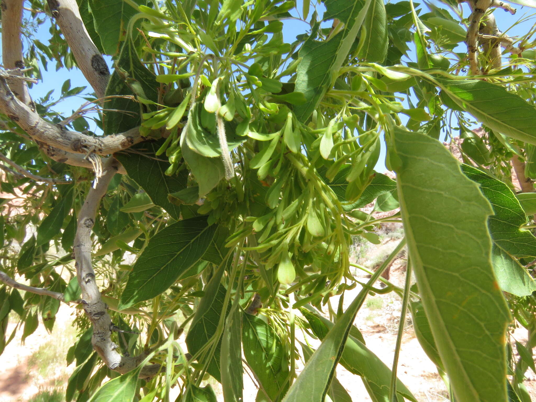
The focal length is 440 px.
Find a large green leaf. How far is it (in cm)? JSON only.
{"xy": [208, 325], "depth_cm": 26.5}
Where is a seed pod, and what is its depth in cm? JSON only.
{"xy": [285, 269], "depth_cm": 17.5}
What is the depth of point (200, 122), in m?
0.19
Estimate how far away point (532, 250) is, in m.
0.22
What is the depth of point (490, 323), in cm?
12.4
